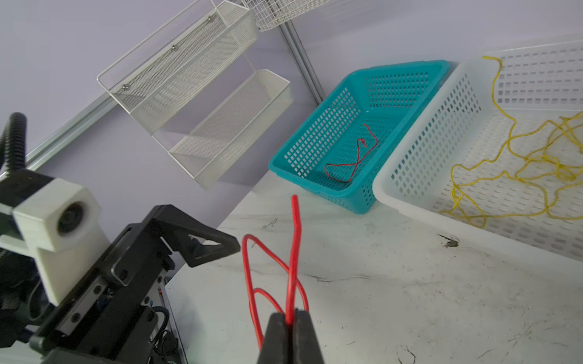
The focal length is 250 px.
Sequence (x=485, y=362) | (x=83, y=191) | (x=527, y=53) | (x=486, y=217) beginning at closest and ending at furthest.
(x=83, y=191), (x=485, y=362), (x=486, y=217), (x=527, y=53)

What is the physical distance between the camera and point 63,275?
6.72 inches

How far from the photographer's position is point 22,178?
5.79 inches

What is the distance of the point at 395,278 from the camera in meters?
0.389

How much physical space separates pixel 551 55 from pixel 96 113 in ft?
2.726

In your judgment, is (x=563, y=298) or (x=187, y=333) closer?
(x=563, y=298)

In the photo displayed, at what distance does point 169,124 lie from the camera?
24.71 inches

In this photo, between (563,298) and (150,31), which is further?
(150,31)

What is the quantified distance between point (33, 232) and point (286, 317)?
5.88 inches

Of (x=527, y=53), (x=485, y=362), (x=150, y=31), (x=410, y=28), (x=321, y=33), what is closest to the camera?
(x=485, y=362)

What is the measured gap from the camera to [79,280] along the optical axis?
0.186m

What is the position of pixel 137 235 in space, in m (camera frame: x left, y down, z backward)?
(0.129, 0.041, -0.210)

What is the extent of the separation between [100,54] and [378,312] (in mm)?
704

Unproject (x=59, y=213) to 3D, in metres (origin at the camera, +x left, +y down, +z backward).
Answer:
(0.132, 0.017, -0.142)

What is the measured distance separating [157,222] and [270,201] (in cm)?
46.2

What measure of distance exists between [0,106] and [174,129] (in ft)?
1.001

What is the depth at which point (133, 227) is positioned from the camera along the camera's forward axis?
22.1 centimetres

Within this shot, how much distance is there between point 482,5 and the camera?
0.419 metres

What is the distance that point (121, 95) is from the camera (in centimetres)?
55.0

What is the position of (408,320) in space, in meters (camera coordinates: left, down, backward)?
(-0.156, 0.174, -0.346)

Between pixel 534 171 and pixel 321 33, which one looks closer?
pixel 534 171

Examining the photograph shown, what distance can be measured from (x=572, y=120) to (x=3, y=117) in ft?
3.229

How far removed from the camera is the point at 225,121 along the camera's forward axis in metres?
0.690
